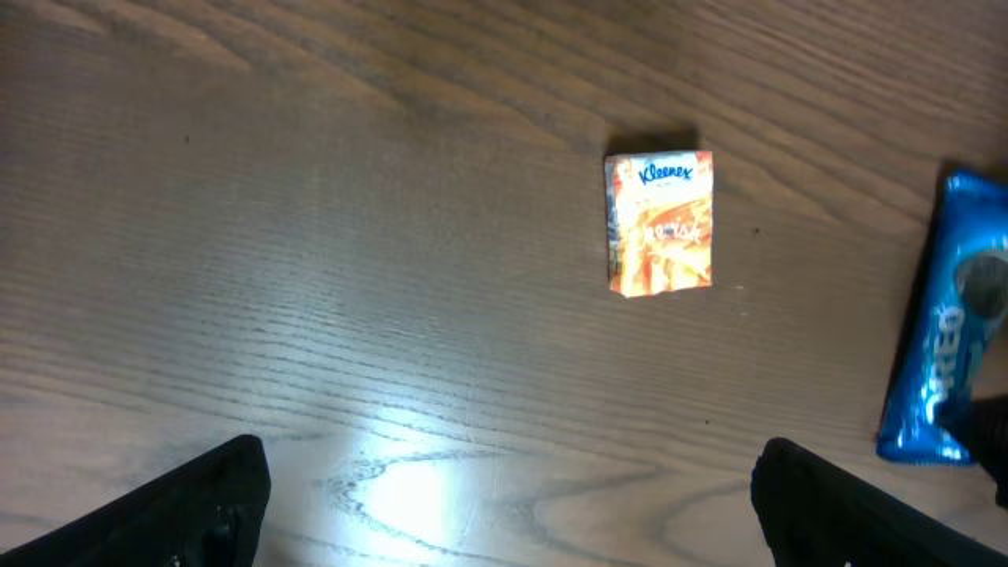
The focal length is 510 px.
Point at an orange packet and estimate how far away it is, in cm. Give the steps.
Pixel: (659, 183)
Edge pixels: (658, 154), (664, 291)
Size in the image = sqrt((664 - 658)^2 + (291 - 154)^2) = 137 px
Actual size: about 7.2 cm
Depth = focal length * actual size / size in the image = 510 * 7.2 / 137 = 26.8 cm
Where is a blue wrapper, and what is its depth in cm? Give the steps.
Pixel: (964, 298)
Edge pixels: (922, 464), (985, 179)
Size in the image = sqrt((985 - 922)^2 + (464 - 179)^2) = 292 px
Actual size: about 19.7 cm
Depth = focal length * actual size / size in the image = 510 * 19.7 / 292 = 34.4 cm
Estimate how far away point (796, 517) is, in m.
0.083
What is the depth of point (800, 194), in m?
0.312
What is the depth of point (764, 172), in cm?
30.4
